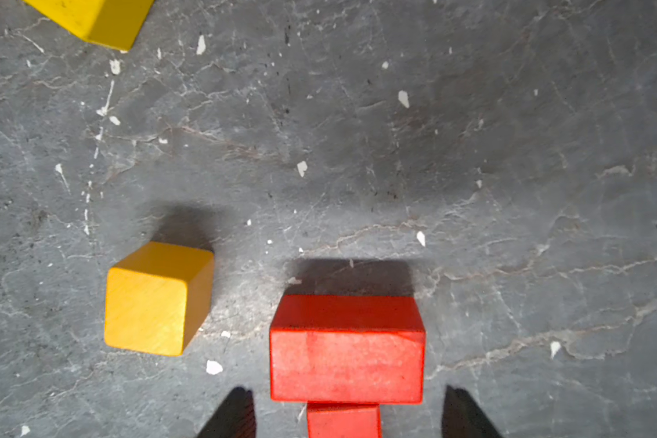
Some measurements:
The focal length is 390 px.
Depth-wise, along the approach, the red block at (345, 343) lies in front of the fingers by 45 mm.
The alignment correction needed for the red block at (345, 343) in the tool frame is 6 mm to the left and 30 mm down.
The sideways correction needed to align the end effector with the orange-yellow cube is 74 mm to the left.
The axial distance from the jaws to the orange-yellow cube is 50 mm.
